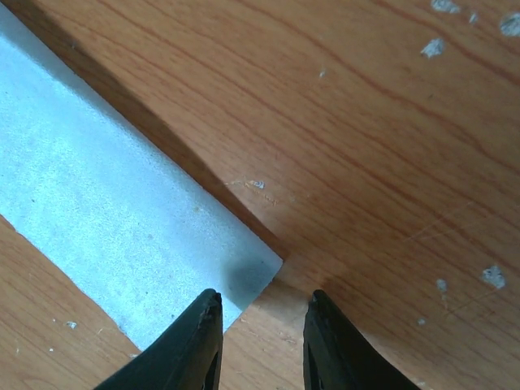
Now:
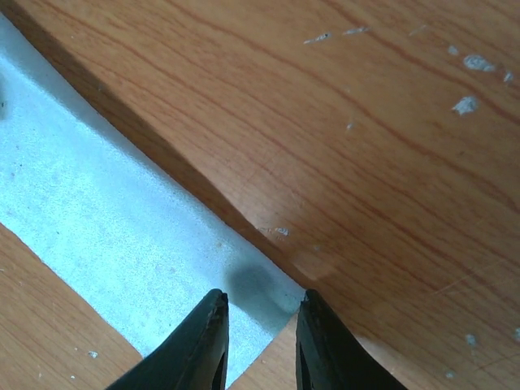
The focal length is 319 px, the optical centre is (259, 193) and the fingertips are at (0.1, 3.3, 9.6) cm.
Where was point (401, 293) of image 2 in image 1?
[375, 242]
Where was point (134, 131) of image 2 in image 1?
[109, 88]
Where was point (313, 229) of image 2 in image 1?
[288, 180]
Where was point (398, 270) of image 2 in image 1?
[372, 219]
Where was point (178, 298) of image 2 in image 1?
[155, 265]
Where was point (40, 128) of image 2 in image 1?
[13, 90]
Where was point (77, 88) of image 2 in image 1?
[49, 45]
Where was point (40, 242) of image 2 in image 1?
[14, 211]
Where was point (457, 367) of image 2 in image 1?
[429, 313]
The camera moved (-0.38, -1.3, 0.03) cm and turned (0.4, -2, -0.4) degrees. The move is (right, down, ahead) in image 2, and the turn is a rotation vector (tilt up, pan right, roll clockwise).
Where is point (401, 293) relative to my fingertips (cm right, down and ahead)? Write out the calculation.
In image 1: (375, 242)
Lens distortion: small
Without the rotation = (375, 242) rotated by (-0.4, 2, 0.4) degrees = (388, 246)
Parallax in y = 246 - 293 = -47 px
Pixels from centre = 246 - 193 = 53 px
Depth = (focal length * move down - pixels from centre * move ahead) / parallax = (319 * (-1.3) - 53 * 0.03) / (-47) = (-414.7 - 1.59) / (-47) = -416.29 / (-47) = 8.9 cm
Right of the camera = (x - centre x) * depth / focal length = (401 - 259) * 8.9 / 319 = 4.0 cm
Down from the camera = (y - centre y) * depth / focal length = (293 - 193) * 8.9 / 319 = 2.8 cm
From the fingertips = (right, down, depth) - fingertips = (4.0, 2.8, 8.9) - (0.1, 3.3, 9.6) = (3.9, -0.5, -0.7) cm
Is that point where the fingertips would close? maybe
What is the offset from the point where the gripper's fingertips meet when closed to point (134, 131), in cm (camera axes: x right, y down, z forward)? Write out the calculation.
In image 1: (109, 88)
Lens distortion: small
Without the rotation = (109, 88) rotated by (-0.4, 2, 0.4) degrees = (123, 91)
Parallax in y = 91 - 131 = -40 px
Pixels from centre = 91 - 193 = -102 px
Depth = (focal length * move down - pixels from centre * move ahead) / parallax = (319 * (-1.3) - (-102) * 0.03) / (-40) = (-414.7 - (-3.06)) / (-40) = -411.64 / (-40) = 10.3 cm
Right of the camera = (x - centre x) * depth / focal length = (134 - 259) * 10.3 / 319 = -4.0 cm
Down from the camera = (y - centre y) * depth / focal length = (131 - 193) * 10.3 / 319 = -2.0 cm
From the fingertips = (right, down, depth) - fingertips = (-4.0, -2.0, 10.3) - (0.1, 3.3, 9.6) = (-4.1, -5.3, 0.7) cm
Is that point where the fingertips would close? no
